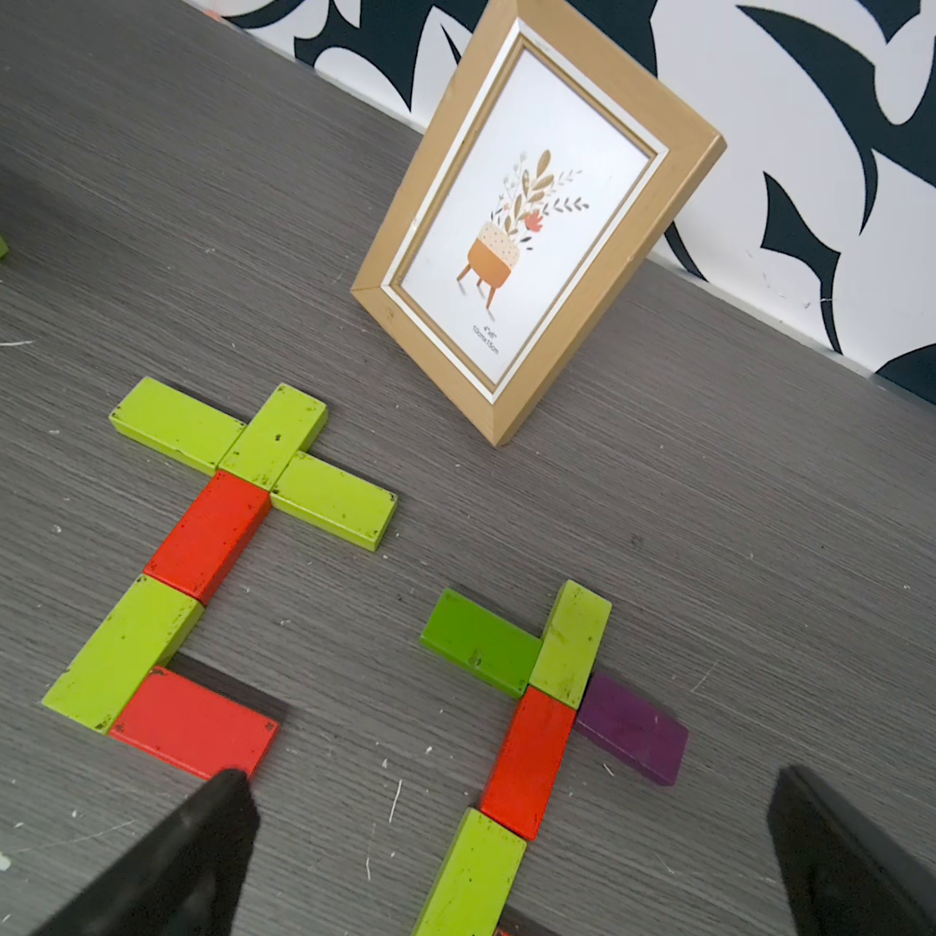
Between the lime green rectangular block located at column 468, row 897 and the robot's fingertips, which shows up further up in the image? the robot's fingertips
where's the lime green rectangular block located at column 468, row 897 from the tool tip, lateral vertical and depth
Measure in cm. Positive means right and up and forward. [-2.5, -16.2, 7.0]
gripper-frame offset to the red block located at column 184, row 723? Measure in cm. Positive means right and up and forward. [-14.7, -10.2, 10.1]
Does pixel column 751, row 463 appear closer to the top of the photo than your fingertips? yes
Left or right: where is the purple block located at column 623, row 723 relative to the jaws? right
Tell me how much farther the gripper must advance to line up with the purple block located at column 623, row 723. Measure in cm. 13.5
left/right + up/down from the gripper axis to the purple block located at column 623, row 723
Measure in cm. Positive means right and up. [5.0, -13.9]
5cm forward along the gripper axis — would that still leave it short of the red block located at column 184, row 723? yes
